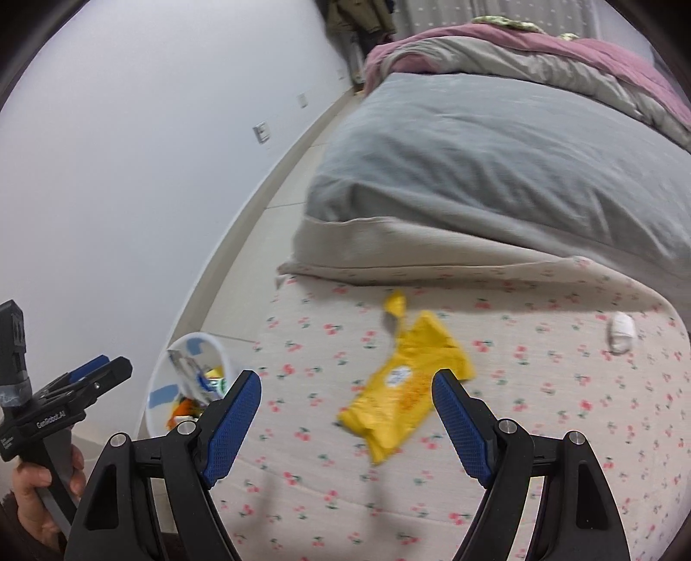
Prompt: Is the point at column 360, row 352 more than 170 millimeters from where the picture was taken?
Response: Yes.

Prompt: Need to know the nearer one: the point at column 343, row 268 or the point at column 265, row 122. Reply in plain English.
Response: The nearer one is the point at column 343, row 268.

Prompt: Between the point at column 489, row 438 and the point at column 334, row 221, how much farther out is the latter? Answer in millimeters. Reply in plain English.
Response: Estimated 173 millimeters.

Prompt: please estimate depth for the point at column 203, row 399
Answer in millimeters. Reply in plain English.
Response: Looks like 276 millimeters.

